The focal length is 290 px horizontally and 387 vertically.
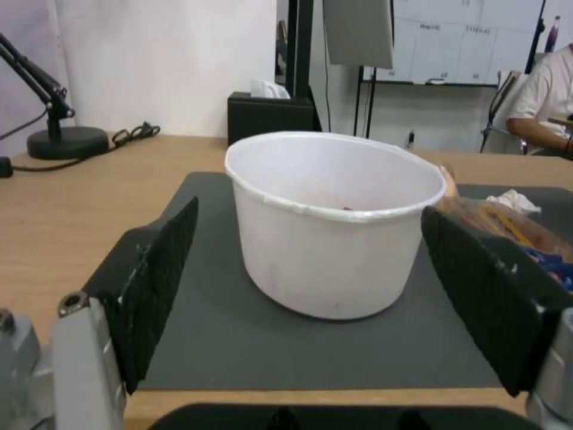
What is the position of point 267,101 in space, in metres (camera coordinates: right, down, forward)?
(-0.041, -0.198, 0.673)

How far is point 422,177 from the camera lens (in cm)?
32.1

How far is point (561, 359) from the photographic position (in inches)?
2.71

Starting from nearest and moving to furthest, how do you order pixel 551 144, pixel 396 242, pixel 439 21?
pixel 396 242 < pixel 551 144 < pixel 439 21

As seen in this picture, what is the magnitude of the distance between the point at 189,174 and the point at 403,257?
1.406 feet

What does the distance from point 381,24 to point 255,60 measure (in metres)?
1.134

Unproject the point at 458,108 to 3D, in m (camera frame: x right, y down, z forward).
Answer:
(1.794, -0.823, 2.963)

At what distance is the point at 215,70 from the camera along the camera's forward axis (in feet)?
2.539

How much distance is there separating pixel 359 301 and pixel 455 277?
0.173 metres

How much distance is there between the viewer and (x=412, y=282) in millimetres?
334

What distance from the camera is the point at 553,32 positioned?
2707 millimetres

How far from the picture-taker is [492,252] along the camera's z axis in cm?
8.9

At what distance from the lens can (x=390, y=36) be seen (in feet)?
5.294

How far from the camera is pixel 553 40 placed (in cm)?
272.1

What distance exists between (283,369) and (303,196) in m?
0.220

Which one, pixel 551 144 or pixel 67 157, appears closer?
pixel 67 157

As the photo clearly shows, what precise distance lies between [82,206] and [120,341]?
1.490 ft

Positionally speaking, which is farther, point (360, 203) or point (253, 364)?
point (360, 203)

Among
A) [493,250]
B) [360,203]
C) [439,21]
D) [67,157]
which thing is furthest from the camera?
[439,21]

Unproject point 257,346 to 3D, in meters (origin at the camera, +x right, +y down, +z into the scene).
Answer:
(-0.024, 0.086, 0.254)

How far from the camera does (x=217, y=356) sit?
9.63 inches

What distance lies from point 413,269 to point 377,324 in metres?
0.105

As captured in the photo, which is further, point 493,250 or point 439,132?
point 439,132
